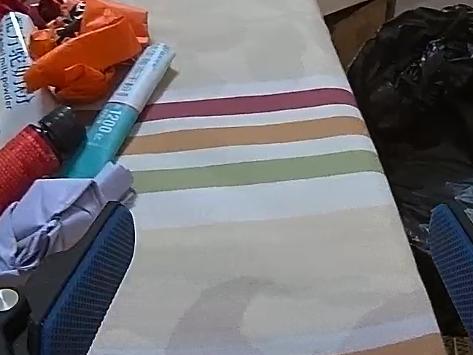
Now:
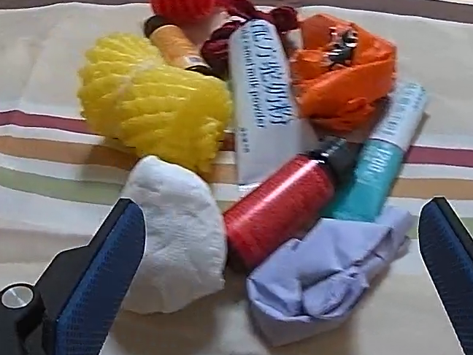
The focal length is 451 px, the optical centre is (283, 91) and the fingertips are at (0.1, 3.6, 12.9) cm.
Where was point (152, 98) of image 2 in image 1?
out of view
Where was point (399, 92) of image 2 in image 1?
[144, 54]
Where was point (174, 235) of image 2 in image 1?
out of view
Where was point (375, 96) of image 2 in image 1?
[108, 62]
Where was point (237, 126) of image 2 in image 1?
out of view
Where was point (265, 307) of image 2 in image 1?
out of view
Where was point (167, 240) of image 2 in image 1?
out of view
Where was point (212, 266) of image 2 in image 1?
out of view
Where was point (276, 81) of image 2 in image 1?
[21, 64]
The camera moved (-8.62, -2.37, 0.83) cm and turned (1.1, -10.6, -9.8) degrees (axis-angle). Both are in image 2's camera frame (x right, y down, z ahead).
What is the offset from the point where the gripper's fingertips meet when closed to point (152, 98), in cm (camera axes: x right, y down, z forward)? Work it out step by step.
Match in image 1: out of view, so can't triangulate
Depth ≈ 17.9 cm
Right of the camera ≈ -5.4 cm
Down from the camera ≈ 0.3 cm
Offset = (right, down, depth) - fingertips = (-5.4, 0.3, 17.9) - (0.1, 3.6, 12.9) = (-5.5, -3.3, 5.0) cm
Between the fingers? no
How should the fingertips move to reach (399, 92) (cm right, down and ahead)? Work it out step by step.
Match in image 1: (144, 54)
Lens distortion: small
Without the rotation = (144, 54) rotated by (-1.1, 10.6, 9.8) degrees = (238, 49)
Parallax in x = 238 - 399 = -161 px
Pixels from centre = 238 - 283 = -45 px
Depth = (focal length · move right - pixels from centre · move ahead) / parallax = (451 · (-8.62) - (-45) · 0.83) / (-161) = (-3887.62 - (-37.35)) / (-161) = -3850.27 / (-161) = 23.9 cm
Right of the camera ≈ 6.3 cm
Down from the camera ≈ 0.1 cm
Offset = (right, down, depth) - fingertips = (6.3, 0.1, 23.9) - (0.1, 3.6, 12.9) = (6.2, -3.5, 11.0) cm
Between the fingers? no
